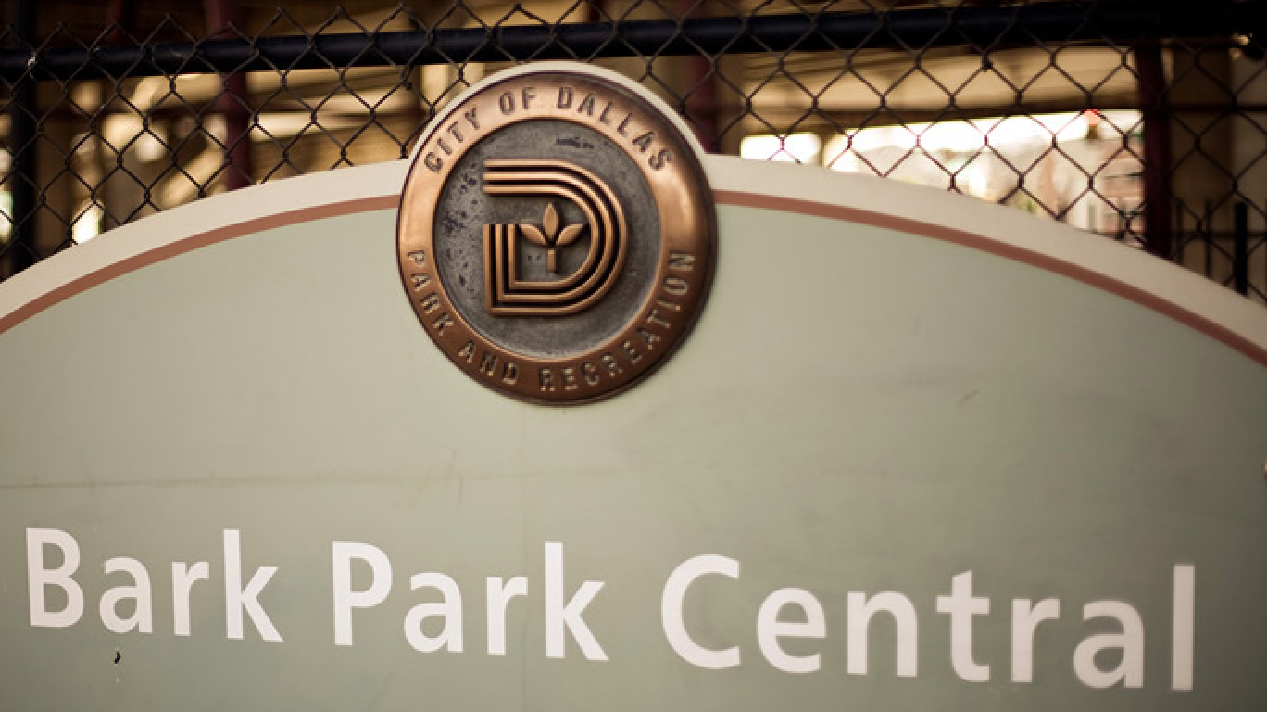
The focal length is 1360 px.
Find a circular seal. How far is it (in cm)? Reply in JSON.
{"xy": [558, 232], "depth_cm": 117.0}
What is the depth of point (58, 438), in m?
1.300
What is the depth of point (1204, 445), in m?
1.105
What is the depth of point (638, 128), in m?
1.157
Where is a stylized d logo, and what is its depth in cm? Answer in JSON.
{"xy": [552, 240], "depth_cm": 117.2}
